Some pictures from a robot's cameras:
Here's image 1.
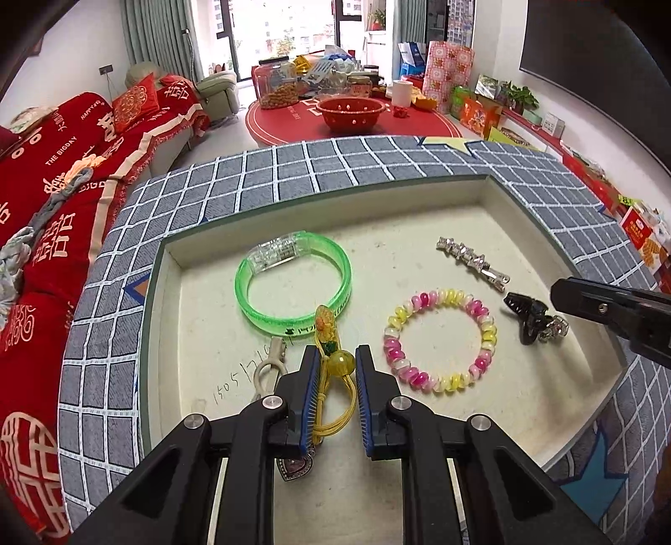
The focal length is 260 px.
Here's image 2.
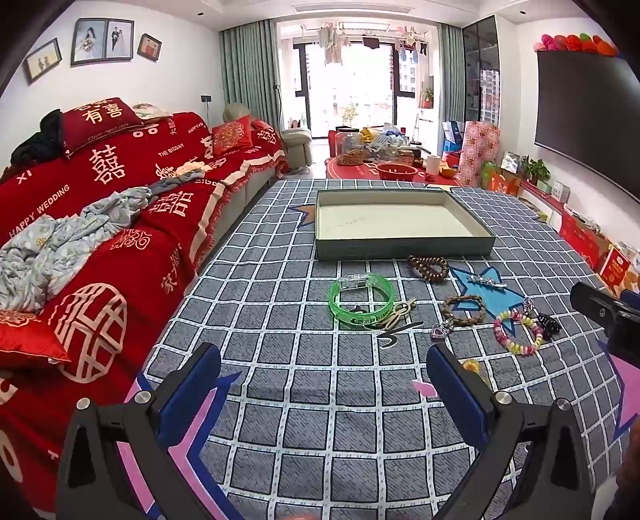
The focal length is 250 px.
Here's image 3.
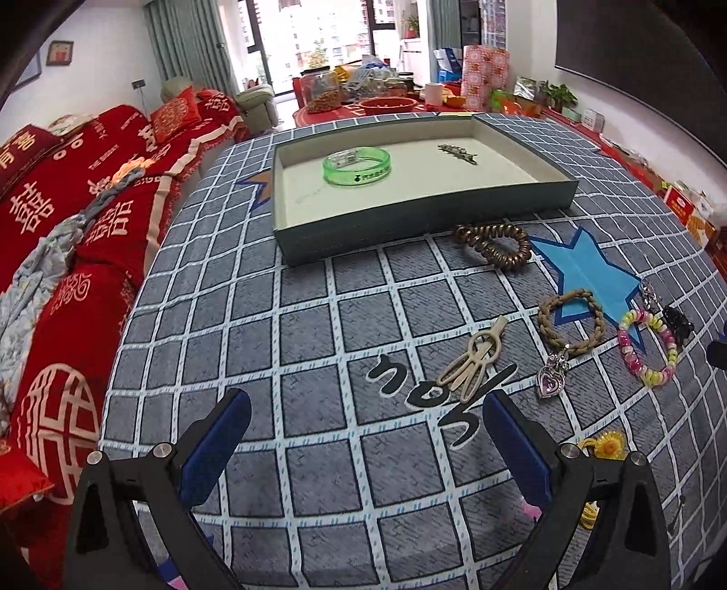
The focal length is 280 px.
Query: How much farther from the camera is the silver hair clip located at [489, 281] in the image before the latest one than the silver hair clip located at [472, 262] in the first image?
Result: 117mm
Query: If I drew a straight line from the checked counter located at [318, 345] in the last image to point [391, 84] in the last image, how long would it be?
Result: 1220mm
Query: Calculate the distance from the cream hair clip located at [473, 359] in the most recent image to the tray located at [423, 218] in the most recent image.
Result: 110mm
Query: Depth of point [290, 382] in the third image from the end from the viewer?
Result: 93mm
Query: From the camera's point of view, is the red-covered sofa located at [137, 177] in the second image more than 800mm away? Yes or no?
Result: yes
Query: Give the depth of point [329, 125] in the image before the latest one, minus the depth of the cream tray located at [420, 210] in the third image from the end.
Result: 4007mm
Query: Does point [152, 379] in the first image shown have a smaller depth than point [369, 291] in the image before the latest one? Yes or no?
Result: yes
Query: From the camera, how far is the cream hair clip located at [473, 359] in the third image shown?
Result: 146mm
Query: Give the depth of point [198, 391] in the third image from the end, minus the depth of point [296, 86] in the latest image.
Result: -1113mm
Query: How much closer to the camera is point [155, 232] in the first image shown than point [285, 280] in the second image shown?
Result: 105mm
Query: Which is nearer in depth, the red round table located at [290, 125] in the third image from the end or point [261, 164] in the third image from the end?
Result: point [261, 164] in the third image from the end
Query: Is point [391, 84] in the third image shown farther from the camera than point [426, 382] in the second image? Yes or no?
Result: yes
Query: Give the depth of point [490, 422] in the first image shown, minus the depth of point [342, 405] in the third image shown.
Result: -77mm
